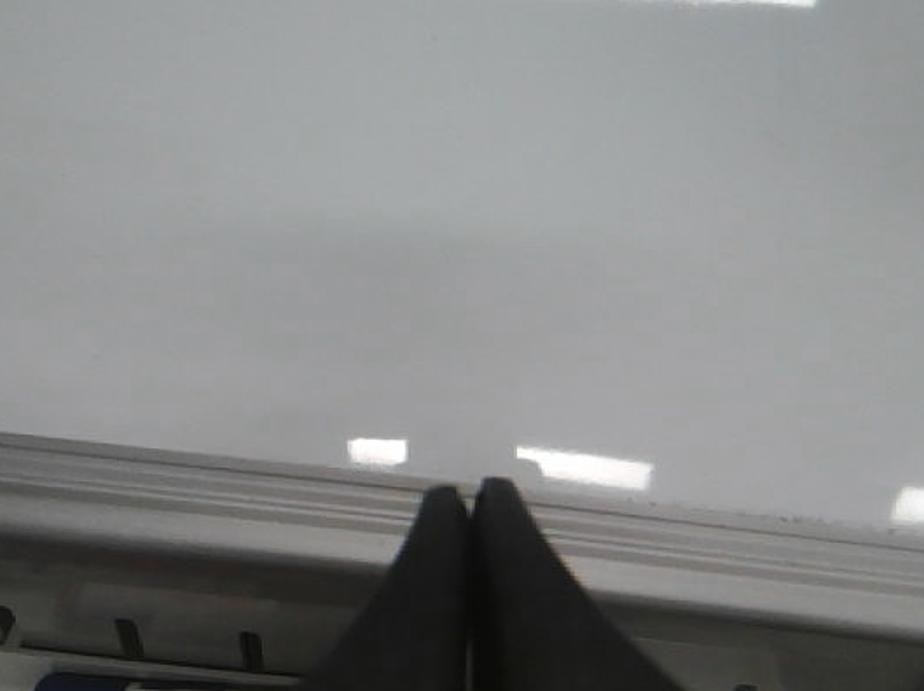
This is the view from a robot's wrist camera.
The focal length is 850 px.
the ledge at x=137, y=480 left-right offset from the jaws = Left: 6.5 centimeters
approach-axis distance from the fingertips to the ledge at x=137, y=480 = 4.8 centimeters
